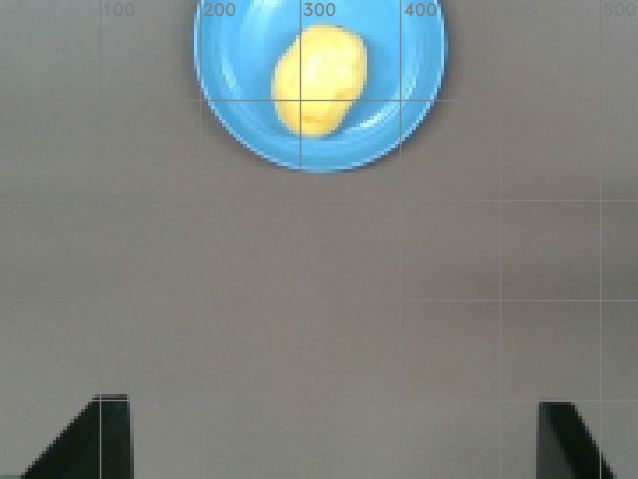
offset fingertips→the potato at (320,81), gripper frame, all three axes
left 3.6 cm / up 8.0 cm / forward 38.1 cm

